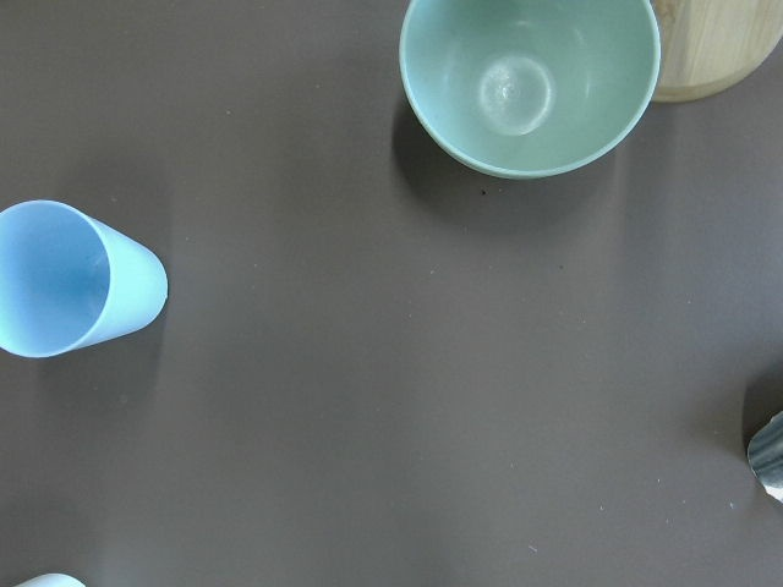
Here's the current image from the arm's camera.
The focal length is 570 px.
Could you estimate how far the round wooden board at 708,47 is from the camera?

33.9 cm

